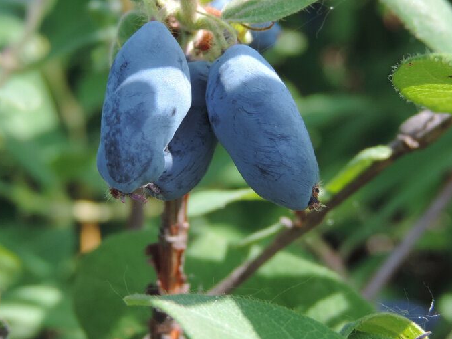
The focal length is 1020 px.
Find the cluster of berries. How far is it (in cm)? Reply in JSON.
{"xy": [199, 116], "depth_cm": 11.9}
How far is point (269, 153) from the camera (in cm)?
10.9
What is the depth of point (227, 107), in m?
0.111
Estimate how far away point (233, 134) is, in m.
0.111
